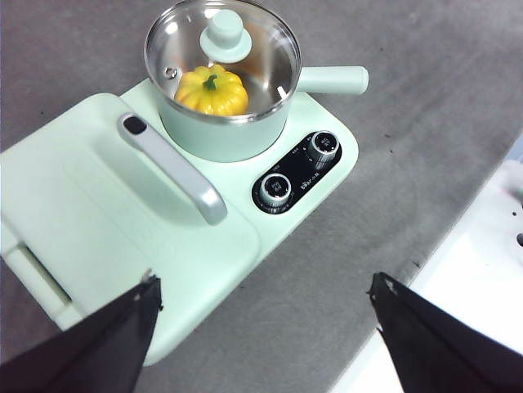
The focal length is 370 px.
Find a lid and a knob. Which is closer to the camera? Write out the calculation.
Lid: at (234, 34), depth ≈ 33.8 cm
Knob: at (274, 188), depth ≈ 40.3 cm
Depths: 33.8 < 40.3
Closer to the camera: lid
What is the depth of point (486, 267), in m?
0.476
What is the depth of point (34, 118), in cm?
48.4
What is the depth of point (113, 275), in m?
0.338
